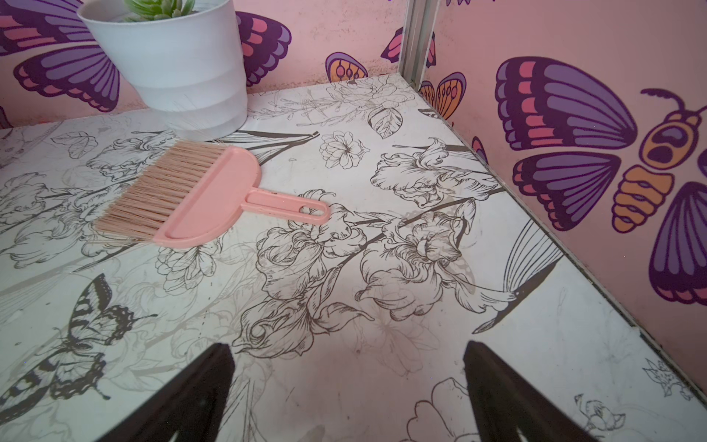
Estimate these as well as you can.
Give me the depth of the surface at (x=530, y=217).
The camera is separated from the surface at (x=530, y=217) by 22.6 centimetres.
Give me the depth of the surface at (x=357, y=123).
The camera is separated from the surface at (x=357, y=123) by 31.4 centimetres.
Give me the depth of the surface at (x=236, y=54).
The camera is separated from the surface at (x=236, y=54) by 25.6 centimetres.
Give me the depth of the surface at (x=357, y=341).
The camera is separated from the surface at (x=357, y=341) by 16.5 centimetres.
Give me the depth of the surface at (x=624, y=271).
The camera is separated from the surface at (x=624, y=271) by 21.5 centimetres.
